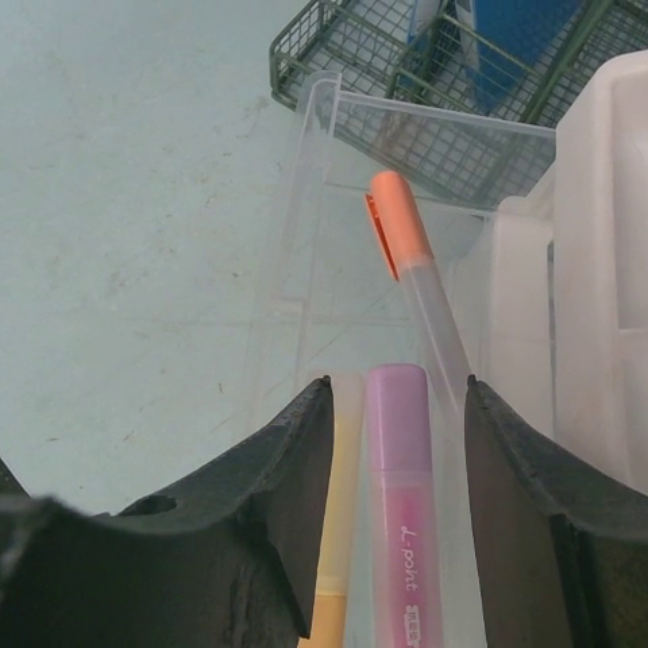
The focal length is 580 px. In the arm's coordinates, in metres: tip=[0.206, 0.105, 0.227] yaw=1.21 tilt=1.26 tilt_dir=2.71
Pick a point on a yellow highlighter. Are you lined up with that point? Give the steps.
Yellow highlighter: at (334, 567)
Going straight down, the gripper lands at: (360, 435)
Error right in the image ≈ -0.008 m
Error up in the image ≈ -0.045 m
Image right, in the arm's axes = (cos(yaw), sin(yaw)) = (cos(1.21), sin(1.21)) = (0.353, 0.936)
Image up, in the arm's axes = (-sin(yaw), cos(yaw)) = (-0.936, 0.353)
Move = error right * image right + error up * image up = -0.008 * (0.353, 0.936) + (-0.045) * (-0.936, 0.353) = (0.039, -0.023) m
Target = tip + move = (0.206, 0.105) + (0.039, -0.023) = (0.245, 0.082) m
Length of the move = sqrt(0.039^2 + (-0.023)^2) = 0.045 m
Lined up (within 0.02 m)? 0.045 >= 0.02, so no
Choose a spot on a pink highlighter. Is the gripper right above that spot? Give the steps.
Pink highlighter: at (405, 543)
Going straight down, the gripper lands at: (360, 435)
Error right in the image ≈ 0.016 m
Error up in the image ≈ -0.037 m
Image right, in the arm's axes = (cos(yaw), sin(yaw)) = (cos(1.21), sin(1.21)) = (0.353, 0.936)
Image up, in the arm's axes = (-sin(yaw), cos(yaw)) = (-0.936, 0.353)
Move = error right * image right + error up * image up = 0.016 * (0.353, 0.936) + (-0.037) * (-0.936, 0.353) = (0.040, 0.002) m
Target = tip + move = (0.206, 0.105) + (0.040, 0.002) = (0.246, 0.107) m
Length of the move = sqrt(0.040^2 + 0.002^2) = 0.040 m
Lined up (within 0.02 m)? 0.040 >= 0.02, so no
